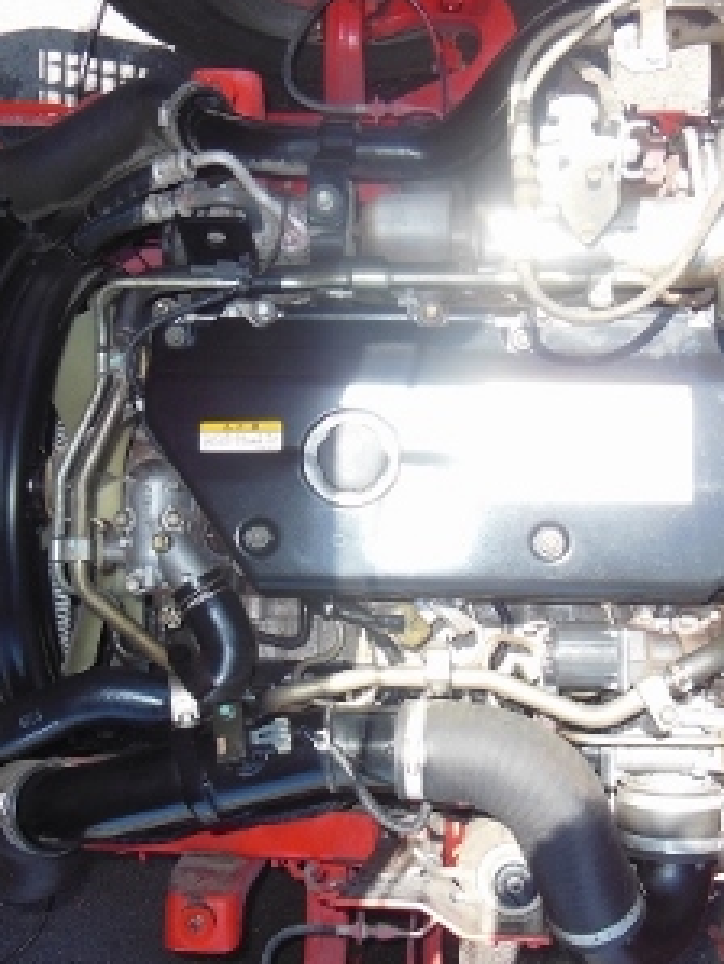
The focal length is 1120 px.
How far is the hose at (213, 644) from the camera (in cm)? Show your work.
Opposite edges: (214, 568), (218, 704)
True size ≈ 13.3 cm
Size in pixels = √((218 − 214)² + (704 − 568)²) = 136 px
Distance = focal length × true size / size in pixels = 1120 × 13.3 / 136 = 109.5 cm
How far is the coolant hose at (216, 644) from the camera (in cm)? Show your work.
Opposite edges: (214, 569), (218, 703)
True size ≈ 13.2 cm
Size in pixels = √((218 − 214)² + (703 − 569)²) = 134 px
Distance = focal length × true size / size in pixels = 1120 × 13.2 / 134 = 110.3 cm
